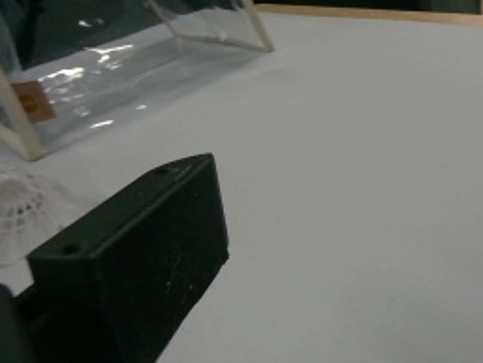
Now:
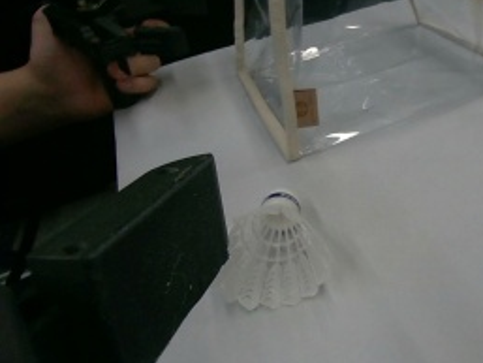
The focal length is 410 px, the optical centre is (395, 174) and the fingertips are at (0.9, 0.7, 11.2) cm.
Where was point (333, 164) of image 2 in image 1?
[84, 151]
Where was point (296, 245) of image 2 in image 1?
[36, 213]
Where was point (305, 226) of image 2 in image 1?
[48, 198]
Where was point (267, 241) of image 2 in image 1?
[1, 218]
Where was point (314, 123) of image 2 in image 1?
[50, 115]
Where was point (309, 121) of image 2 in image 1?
[43, 115]
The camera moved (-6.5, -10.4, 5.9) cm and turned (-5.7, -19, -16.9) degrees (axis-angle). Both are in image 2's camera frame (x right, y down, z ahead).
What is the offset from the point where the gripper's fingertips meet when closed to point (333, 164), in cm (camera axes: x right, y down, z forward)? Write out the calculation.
In image 1: (84, 151)
Lens distortion: small
Without the rotation = (84, 151) rotated by (5.7, 19, 16.9) degrees = (277, 58)
Shift in y = 58 - 164 = -106 px
Pixels from centre = 58 - 174 = -116 px
Depth = (focal length * move down - pixels from centre * move ahead) / shift = (410 * (-10.4) - (-116) * 5.9) / (-106) = (-4264 - (-684.4)) / (-106) = -3579.6 / (-106) = 33.8 cm
Right of the camera = (x - centre x) * depth / focal length = (333 - 395) * 33.8 / 410 = -5.1 cm
Down from the camera = (y - centre y) * depth / focal length = (164 - 174) * 33.8 / 410 = -0.8 cm
From the fingertips = (right, down, depth) - fingertips = (-5.1, -0.8, 33.8) - (0.9, 0.7, 11.2) = (-6.0, -1.5, 22.6) cm
Between the fingers? no
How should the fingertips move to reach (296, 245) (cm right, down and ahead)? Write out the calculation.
In image 1: (36, 213)
Lens distortion: small
Without the rotation = (36, 213) rotated by (5.7, 19, 16.9) degrees = (233, 100)
Shift in y = 100 - 245 = -145 px
Pixels from centre = 100 - 174 = -74 px
Depth = (focal length * move down - pixels from centre * move ahead) / shift = (410 * (-10.4) - (-74) * 5.9) / (-145) = (-4264 - (-436.6)) / (-145) = -3827.4 / (-145) = 26.4 cm
Right of the camera = (x - centre x) * depth / focal length = (296 - 395) * 26.4 / 410 = -6.4 cm
Down from the camera = (y - centre y) * depth / focal length = (245 - 174) * 26.4 / 410 = 4.6 cm
From the fingertips = (right, down, depth) - fingertips = (-6.4, 4.6, 26.4) - (0.9, 0.7, 11.2) = (-7.3, 3.9, 15.2) cm
Between the fingers? no
